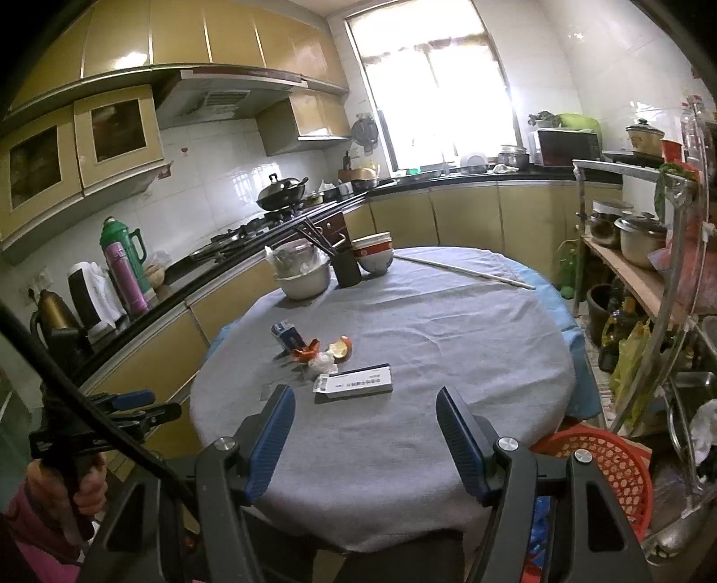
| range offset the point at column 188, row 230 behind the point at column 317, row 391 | 0.779 metres |
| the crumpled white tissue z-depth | 0.454 metres |
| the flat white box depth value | 0.418 metres |
